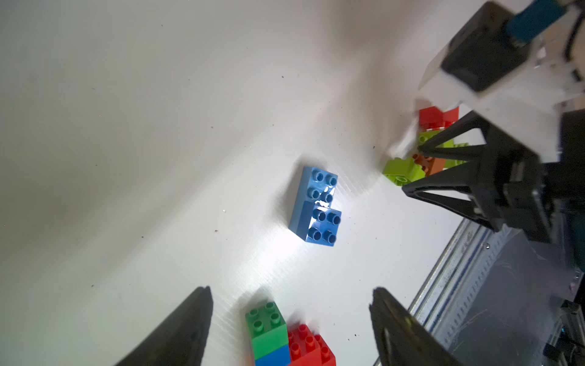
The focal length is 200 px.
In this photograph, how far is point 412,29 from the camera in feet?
0.842

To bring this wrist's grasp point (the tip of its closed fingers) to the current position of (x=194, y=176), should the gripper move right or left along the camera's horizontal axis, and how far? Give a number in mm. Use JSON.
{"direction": "left", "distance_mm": 82}

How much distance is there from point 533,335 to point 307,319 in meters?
0.625

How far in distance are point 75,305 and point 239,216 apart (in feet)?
0.419

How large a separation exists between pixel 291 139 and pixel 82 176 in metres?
0.163

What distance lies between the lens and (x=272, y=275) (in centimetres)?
20.7

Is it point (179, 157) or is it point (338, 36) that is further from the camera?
point (338, 36)

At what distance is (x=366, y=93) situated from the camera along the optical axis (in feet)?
0.774

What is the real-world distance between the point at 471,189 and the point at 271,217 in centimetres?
17.6

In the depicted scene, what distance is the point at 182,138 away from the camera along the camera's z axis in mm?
166

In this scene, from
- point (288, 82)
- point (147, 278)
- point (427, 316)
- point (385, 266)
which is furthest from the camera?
point (427, 316)

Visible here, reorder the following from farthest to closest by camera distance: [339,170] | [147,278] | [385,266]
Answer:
[385,266], [339,170], [147,278]

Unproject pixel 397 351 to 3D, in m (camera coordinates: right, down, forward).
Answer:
(0.039, 0.058, 0.074)

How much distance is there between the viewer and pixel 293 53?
0.198m

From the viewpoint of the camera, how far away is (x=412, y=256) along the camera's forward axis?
11.41 inches

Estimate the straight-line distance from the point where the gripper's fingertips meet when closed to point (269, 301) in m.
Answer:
0.131

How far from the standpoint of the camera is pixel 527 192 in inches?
5.18

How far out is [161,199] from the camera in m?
0.164

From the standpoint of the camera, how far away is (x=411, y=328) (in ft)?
0.225

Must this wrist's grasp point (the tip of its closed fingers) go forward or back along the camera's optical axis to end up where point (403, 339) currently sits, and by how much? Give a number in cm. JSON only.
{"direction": "back", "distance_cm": 2.7}

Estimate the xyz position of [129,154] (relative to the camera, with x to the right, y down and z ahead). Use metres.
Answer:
(-0.122, -0.020, 0.153)

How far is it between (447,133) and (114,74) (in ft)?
1.019

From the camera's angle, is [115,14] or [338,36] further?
[338,36]

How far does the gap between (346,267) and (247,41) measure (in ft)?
0.804

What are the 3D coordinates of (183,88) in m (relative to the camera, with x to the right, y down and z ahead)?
(-0.087, -0.070, 0.164)

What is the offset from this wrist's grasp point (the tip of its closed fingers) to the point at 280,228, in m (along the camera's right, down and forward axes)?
(-0.011, -0.007, 0.111)
